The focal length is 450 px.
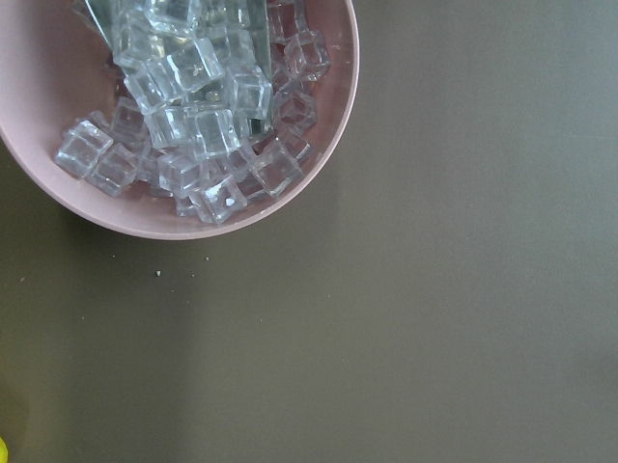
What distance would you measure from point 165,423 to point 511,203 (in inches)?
12.38

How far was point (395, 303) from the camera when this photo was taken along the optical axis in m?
0.345

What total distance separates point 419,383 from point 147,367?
20.8 cm

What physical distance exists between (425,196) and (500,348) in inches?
5.29

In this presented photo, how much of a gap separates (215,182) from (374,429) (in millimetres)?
228

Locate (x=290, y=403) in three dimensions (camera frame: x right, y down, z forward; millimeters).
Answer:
(-15, 133, 342)

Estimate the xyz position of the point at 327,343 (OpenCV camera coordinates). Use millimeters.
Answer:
(14, 88, 343)

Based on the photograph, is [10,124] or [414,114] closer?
[10,124]

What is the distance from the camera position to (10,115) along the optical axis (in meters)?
0.239

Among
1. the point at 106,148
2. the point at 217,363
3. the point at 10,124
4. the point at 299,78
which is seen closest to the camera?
the point at 10,124

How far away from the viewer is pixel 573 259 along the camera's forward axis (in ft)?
1.155

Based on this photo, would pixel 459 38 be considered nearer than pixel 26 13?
No

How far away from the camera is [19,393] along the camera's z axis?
0.329 m

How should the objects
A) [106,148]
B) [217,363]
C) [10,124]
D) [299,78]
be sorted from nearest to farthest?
[10,124]
[106,148]
[299,78]
[217,363]

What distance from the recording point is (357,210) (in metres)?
0.341

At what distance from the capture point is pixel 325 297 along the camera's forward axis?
34.2 centimetres

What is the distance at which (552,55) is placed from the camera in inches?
13.63

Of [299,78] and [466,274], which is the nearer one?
[299,78]

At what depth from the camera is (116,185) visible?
0.898 ft

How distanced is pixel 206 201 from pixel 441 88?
204mm

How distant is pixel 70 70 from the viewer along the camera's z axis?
28.7cm

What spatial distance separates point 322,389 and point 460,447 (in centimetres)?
12.0

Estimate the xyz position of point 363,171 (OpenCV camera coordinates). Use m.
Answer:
(0.041, -0.045, 0.340)
